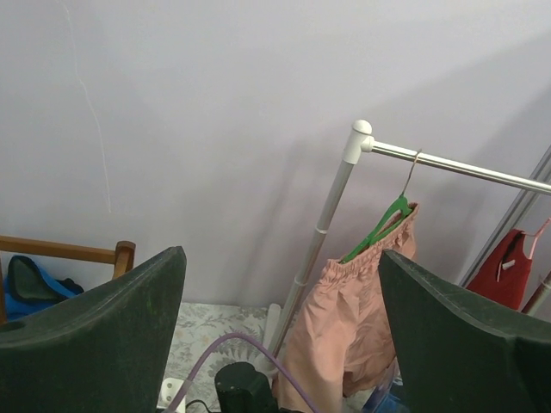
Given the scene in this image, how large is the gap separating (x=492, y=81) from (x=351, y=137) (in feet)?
1.380

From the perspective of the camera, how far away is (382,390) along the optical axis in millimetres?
542

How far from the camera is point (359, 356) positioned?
776mm

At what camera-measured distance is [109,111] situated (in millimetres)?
640

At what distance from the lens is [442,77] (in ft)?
2.373

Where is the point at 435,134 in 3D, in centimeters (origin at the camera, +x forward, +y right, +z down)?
(79.1, 34.8, -15.6)

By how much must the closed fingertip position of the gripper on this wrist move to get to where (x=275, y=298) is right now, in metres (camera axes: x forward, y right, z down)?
(0.809, -0.004, 0.217)

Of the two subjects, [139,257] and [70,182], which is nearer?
[70,182]

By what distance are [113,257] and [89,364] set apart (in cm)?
58.3

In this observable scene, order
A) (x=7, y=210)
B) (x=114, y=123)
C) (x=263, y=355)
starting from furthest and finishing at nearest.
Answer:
1. (x=263, y=355)
2. (x=7, y=210)
3. (x=114, y=123)

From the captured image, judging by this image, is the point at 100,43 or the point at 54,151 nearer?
the point at 100,43

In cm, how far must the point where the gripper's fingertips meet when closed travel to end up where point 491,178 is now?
55.9

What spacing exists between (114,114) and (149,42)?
0.451 feet

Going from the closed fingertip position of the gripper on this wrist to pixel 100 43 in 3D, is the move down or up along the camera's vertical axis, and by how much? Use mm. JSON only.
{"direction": "up", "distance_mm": 274}

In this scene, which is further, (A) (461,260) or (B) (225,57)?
(A) (461,260)

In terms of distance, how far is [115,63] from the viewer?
23.75 inches

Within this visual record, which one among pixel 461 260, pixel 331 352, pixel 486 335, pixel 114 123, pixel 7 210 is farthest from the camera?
pixel 461 260

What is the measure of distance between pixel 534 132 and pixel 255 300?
78.5 cm

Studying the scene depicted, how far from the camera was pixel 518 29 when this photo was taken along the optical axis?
2.291ft

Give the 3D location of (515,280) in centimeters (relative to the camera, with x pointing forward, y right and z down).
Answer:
(64.2, 43.1, 13.4)

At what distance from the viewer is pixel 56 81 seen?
0.601 meters

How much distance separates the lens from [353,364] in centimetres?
74.1

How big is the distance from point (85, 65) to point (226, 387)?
1.736 ft

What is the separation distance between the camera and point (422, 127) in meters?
0.776

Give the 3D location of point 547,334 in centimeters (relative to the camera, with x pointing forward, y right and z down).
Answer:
(6.5, 5.0, 2.3)

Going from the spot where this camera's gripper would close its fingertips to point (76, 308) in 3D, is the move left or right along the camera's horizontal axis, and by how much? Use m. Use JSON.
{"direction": "left", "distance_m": 0.050}

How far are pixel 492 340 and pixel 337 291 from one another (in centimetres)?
46.8
